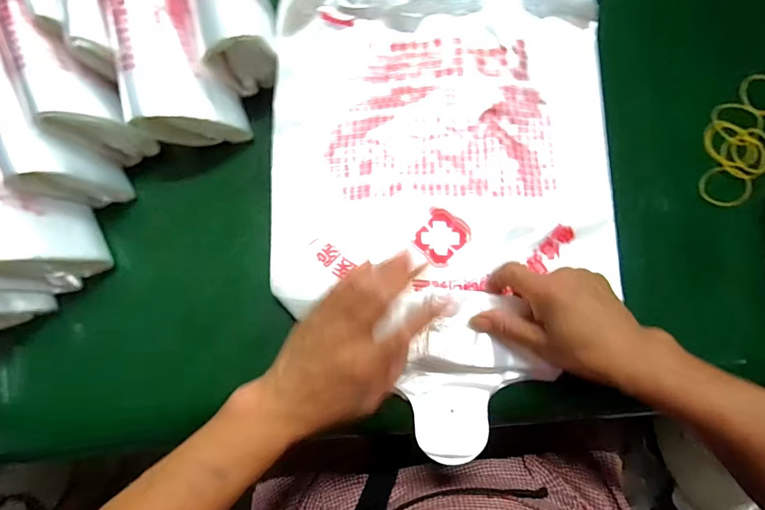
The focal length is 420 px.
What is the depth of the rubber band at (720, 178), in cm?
38.4
